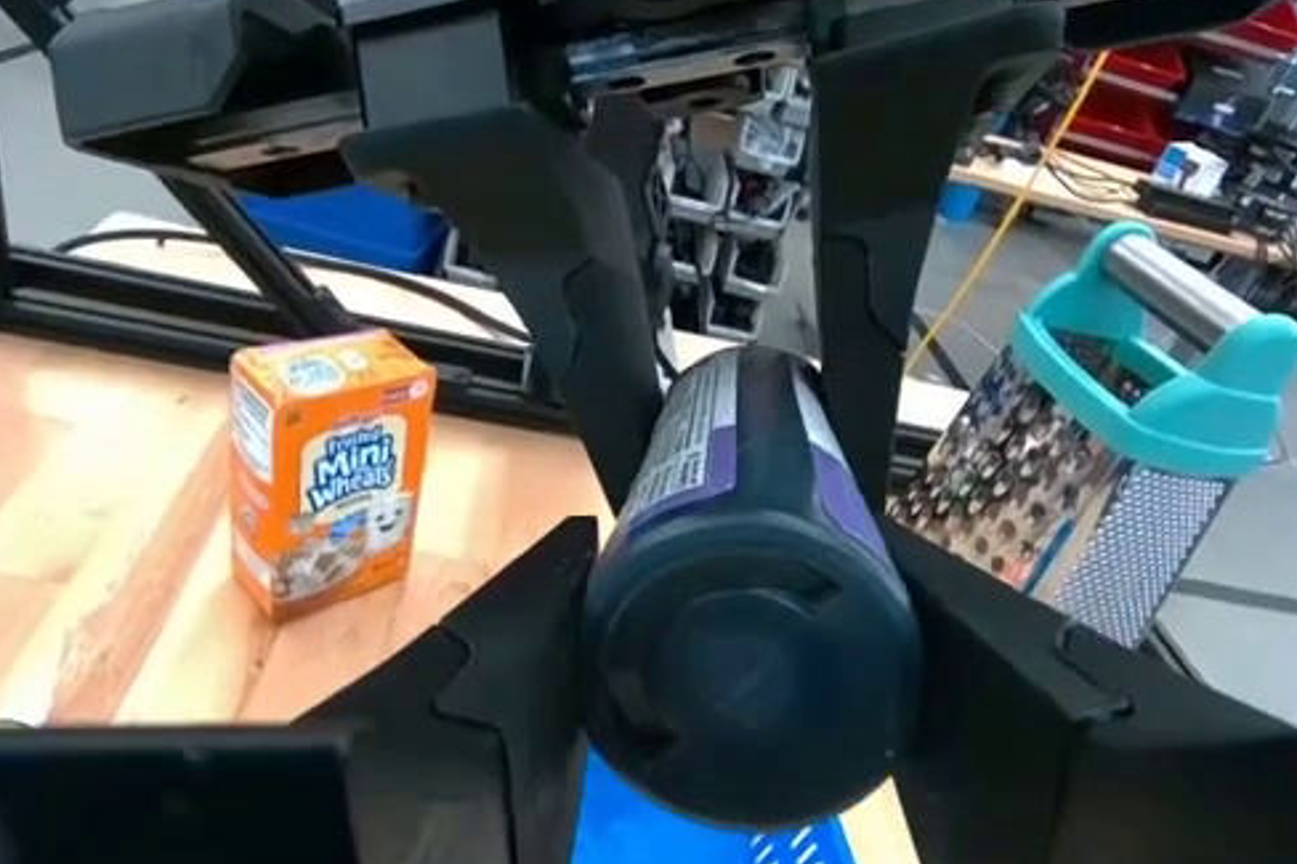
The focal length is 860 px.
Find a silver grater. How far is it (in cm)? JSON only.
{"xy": [1098, 463], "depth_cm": 37.0}
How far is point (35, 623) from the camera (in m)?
0.35
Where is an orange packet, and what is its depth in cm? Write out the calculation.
Position in the image: (333, 463)
Opposite edges: (231, 478), (425, 472)
Apparent span = √((425 - 231)² + (478 - 472)²) = 194 px
Physical span ≈ 8.2 cm
Depth = focal length × physical span / apparent span = 860 × 8.2 / 194 = 36.4 cm
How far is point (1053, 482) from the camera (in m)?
0.39
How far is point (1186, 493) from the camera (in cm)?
36.3
